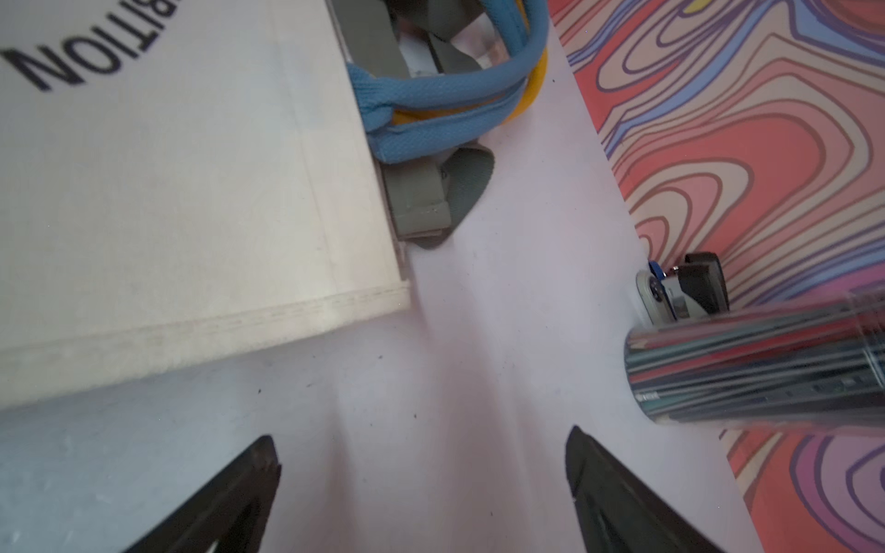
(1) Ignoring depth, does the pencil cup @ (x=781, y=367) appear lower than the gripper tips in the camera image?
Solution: No.
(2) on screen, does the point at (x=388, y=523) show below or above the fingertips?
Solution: In the photo, the point at (x=388, y=523) is below the fingertips.
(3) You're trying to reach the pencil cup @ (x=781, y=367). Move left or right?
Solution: Right, I think.
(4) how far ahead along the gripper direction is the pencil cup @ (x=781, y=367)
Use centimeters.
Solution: 9.7 cm forward.
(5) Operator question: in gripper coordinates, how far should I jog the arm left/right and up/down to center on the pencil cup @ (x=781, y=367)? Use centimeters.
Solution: Move 23.3 cm right and 5.4 cm down.
